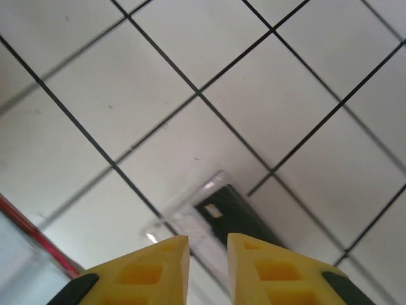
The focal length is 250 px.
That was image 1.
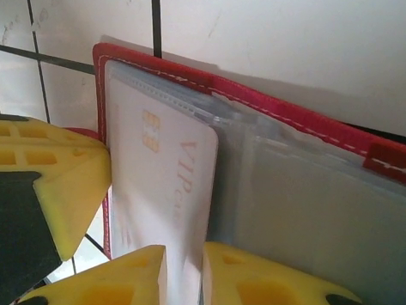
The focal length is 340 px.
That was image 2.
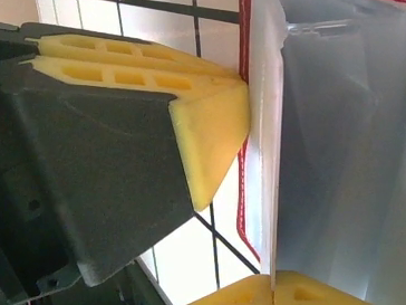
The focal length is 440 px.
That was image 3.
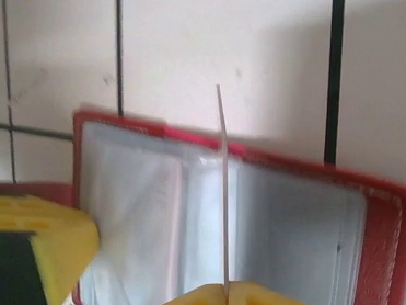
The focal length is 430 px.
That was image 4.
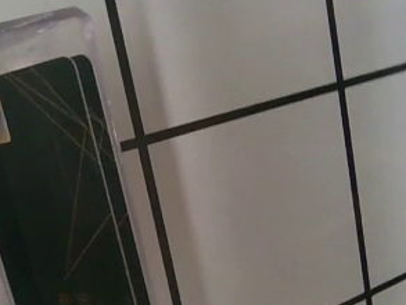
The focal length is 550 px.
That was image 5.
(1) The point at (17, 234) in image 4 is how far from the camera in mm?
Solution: 167 mm
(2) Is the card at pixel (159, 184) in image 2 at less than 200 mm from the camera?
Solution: yep
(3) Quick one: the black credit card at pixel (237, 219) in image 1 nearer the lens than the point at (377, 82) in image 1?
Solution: yep
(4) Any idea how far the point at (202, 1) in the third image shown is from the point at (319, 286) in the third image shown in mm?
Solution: 118 mm
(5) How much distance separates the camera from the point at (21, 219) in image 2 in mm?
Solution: 99 mm
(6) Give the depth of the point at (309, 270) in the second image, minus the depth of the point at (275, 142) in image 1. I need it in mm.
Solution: -155 mm
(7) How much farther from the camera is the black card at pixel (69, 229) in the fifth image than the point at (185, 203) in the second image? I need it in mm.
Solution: 36 mm
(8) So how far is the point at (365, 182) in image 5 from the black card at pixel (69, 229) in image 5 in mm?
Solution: 171 mm
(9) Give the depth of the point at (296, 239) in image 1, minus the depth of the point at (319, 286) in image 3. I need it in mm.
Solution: 143 mm
